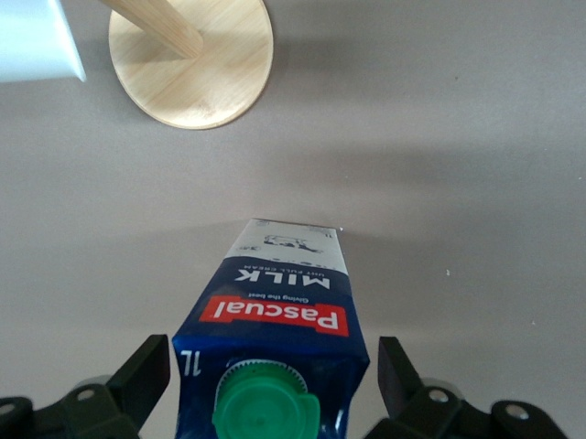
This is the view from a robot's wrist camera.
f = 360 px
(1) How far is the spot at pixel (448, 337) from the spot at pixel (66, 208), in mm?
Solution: My estimate is 366 millimeters.
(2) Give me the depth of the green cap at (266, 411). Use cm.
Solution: Estimated at 11.4 centimeters.
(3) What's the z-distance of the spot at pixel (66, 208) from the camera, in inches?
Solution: Its depth is about 12.3 inches.
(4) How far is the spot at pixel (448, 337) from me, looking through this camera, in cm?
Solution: The depth is 33.0 centimeters.
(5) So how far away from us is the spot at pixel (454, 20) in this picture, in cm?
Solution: Looks like 26.9 centimeters.
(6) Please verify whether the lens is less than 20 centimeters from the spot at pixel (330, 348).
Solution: Yes.
